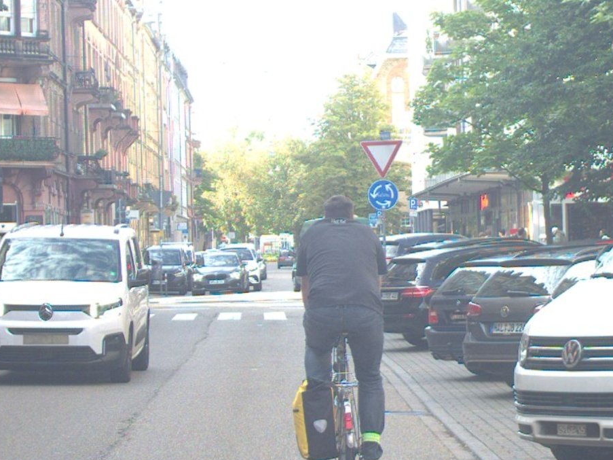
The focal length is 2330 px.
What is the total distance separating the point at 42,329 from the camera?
2632cm

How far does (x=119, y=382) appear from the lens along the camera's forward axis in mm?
26676

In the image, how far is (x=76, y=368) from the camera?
2631 centimetres

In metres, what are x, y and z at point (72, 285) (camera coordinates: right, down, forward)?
(-2.68, 0.63, 26.72)

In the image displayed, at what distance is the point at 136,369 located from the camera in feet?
86.9

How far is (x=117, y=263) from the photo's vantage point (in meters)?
28.3

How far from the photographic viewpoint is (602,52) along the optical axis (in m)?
43.1

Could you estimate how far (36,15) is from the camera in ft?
261

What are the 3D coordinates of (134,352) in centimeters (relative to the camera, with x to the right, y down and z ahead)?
(-195, 138, 2631)

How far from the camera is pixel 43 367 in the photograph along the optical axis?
2643 cm

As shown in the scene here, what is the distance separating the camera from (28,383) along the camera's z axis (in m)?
26.4
